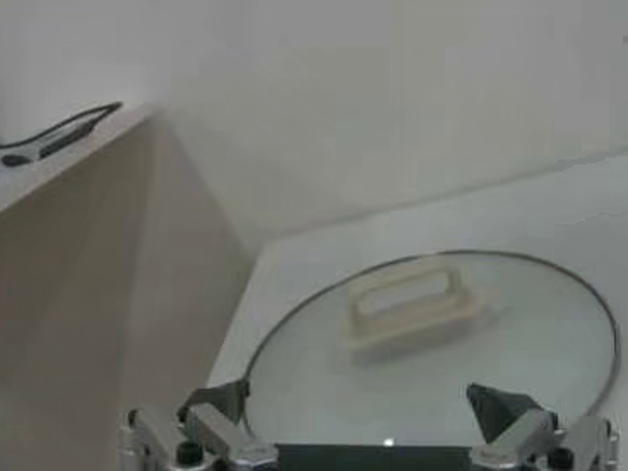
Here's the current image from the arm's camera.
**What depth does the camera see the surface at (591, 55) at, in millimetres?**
599 millimetres

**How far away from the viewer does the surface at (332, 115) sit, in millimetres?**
656 millimetres

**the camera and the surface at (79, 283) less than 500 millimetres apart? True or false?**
False

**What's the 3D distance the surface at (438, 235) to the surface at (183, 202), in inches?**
12.9 inches

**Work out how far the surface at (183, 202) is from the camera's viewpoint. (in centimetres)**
72.2 centimetres

